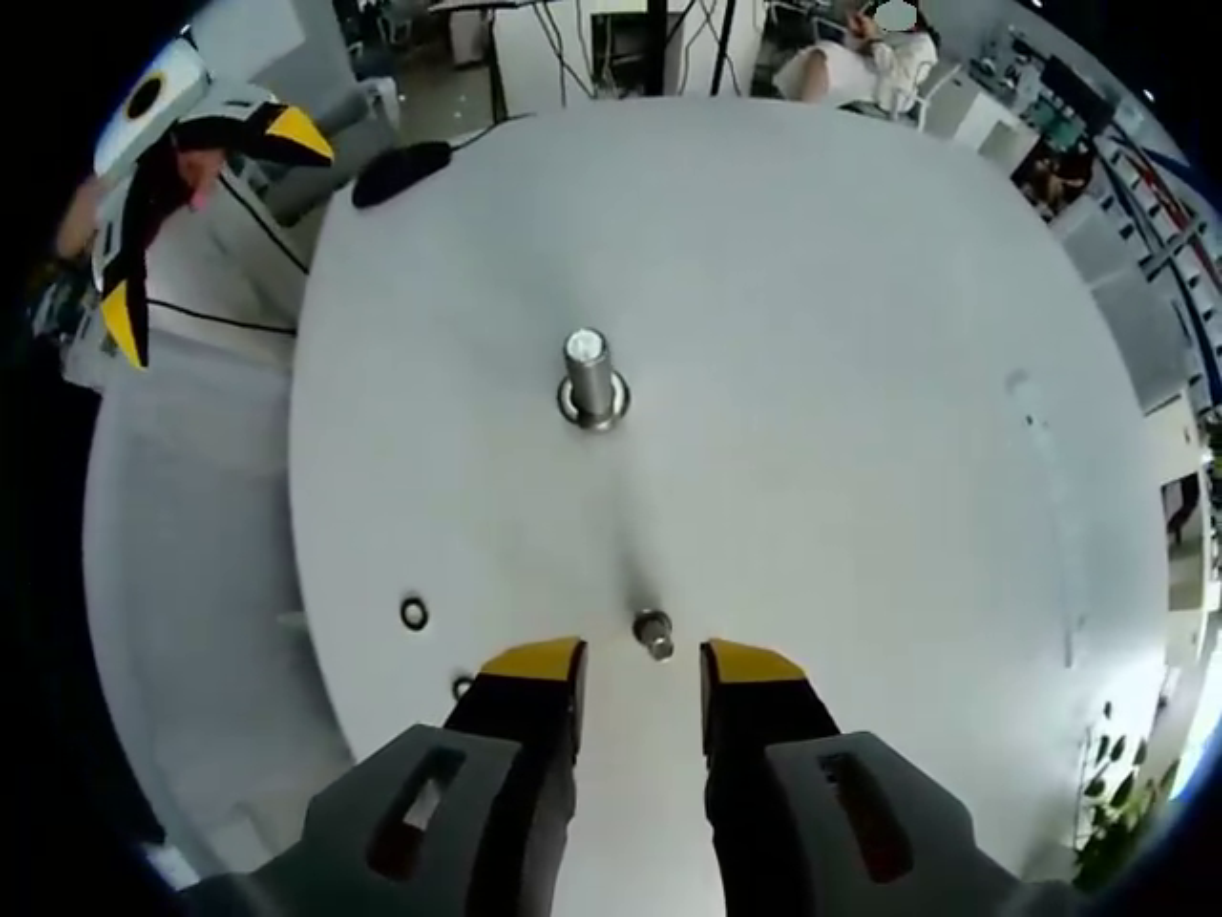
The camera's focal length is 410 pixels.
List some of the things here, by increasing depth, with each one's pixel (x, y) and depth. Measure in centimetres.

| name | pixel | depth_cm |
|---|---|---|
| large silver bolt | [652, 629] | 17.5 |
| large silver bolt | [592, 394] | 18.1 |
| black computer mouse | [390, 172] | 25.8 |

